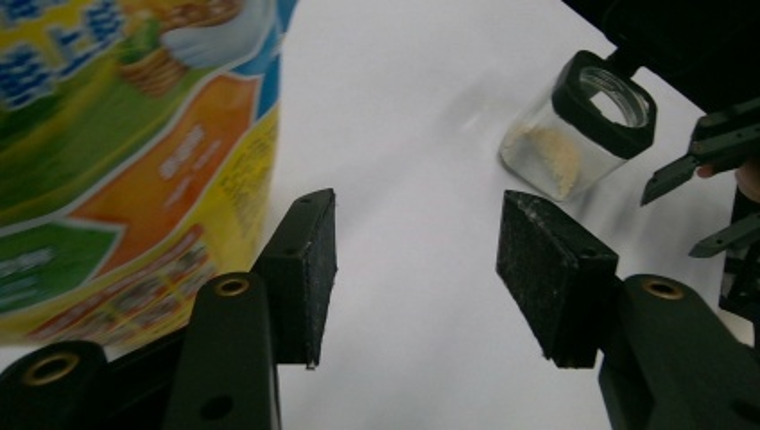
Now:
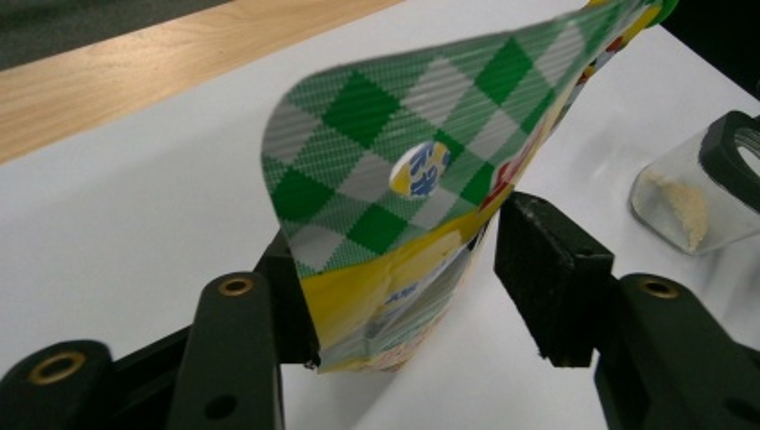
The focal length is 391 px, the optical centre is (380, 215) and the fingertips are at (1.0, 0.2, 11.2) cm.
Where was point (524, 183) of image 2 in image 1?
[389, 137]
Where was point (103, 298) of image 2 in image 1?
out of view
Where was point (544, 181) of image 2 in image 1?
[407, 134]
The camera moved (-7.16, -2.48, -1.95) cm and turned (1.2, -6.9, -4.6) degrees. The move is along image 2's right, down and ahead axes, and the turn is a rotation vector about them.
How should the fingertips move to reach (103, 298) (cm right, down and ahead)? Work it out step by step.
Match in image 1: out of view, so can't triangulate
Depth by eye ≈ 19.3 cm
Right of the camera ≈ -13.9 cm
Down from the camera ≈ 4.2 cm
From the fingertips = (right, down, depth) − fingertips = (-13.9, 4.2, 19.3) − (1.0, 0.2, 11.2) = (-14.9, 4.0, 8.1) cm
Would the fingertips close on that exact spot? no
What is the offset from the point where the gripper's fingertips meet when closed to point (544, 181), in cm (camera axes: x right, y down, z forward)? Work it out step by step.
Match in image 1: (407, 134)
Lens distortion: small
With the camera's turn undone = (407, 134) rotated by (-1.2, 6.9, 4.6) degrees = (461, 146)
Parallax in x = 461 − 544 = -83 px
Pixels from centre = 461 − 380 = 81 px
Depth = (focal length × move right − pixels from centre × move ahead) ÷ parallax = (391 × (-7.16) − 81 × (-1.95)) ÷ (-83) = (-2799.56 − (-157.95)) ÷ (-83) = -2641.61 ÷ (-83) = 31.8 cm
Right of the camera = (x − centre x) × depth ÷ focal length = (544 − 380) × 31.8 ÷ 391 = 13.3 cm
Down from the camera = (y − centre y) × depth ÷ focal length = (181 − 215) × 31.8 ÷ 391 = -2.8 cm
From the fingertips = (right, down, depth) − fingertips = (13.3, -2.8, 31.8) − (1.0, 0.2, 11.2) = (12.3, -3.0, 20.6) cm
Would the fingertips close on that exact spot? no
